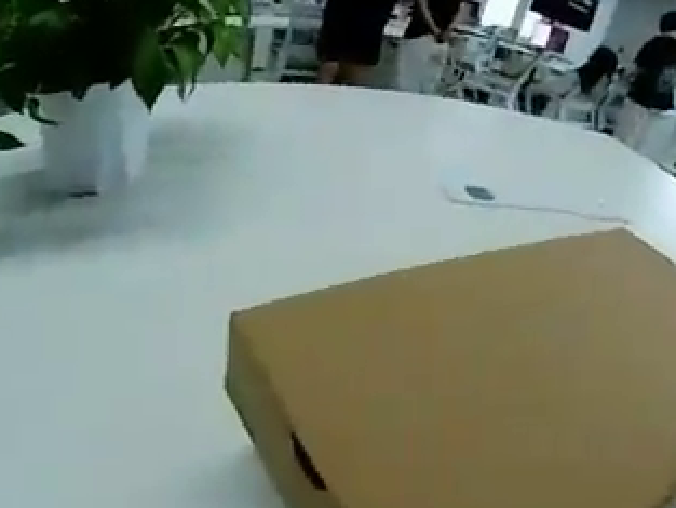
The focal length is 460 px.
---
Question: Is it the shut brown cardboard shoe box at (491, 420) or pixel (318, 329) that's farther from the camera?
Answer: Pixel (318, 329) sits farther back.

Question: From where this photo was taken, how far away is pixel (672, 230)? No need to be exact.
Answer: I'd say 583 mm.

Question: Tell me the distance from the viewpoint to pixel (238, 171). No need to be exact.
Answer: The depth is 541 mm.

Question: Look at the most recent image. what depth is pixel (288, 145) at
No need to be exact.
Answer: Pixel (288, 145) sits about 628 mm away.

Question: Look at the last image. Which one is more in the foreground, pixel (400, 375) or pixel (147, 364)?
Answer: Pixel (400, 375), I think.

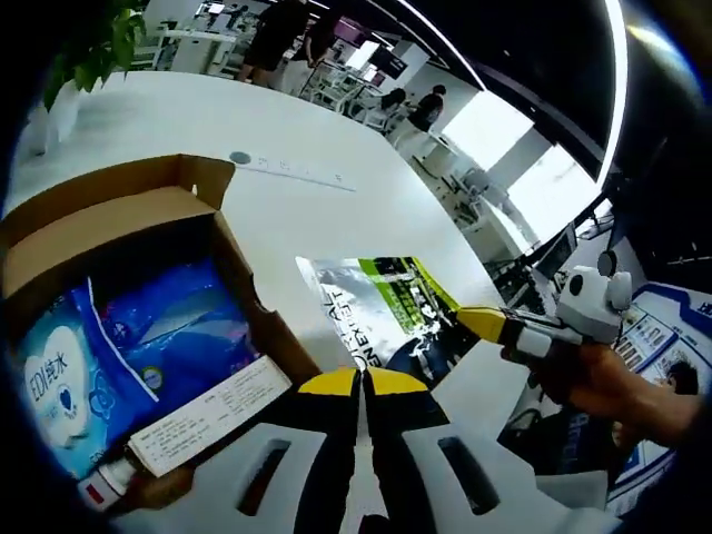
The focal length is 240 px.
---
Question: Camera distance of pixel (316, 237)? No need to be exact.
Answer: Maybe 332 mm.

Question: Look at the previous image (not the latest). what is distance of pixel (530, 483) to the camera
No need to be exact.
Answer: Depth: 116 mm.

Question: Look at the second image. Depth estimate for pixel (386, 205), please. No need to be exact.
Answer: It's 532 mm away.

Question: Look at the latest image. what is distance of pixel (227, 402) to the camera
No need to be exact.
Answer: Roughly 103 mm.

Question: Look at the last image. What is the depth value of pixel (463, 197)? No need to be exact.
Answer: 4164 mm.

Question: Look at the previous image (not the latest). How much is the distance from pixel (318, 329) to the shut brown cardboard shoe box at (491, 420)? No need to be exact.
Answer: It comes to 71 mm.

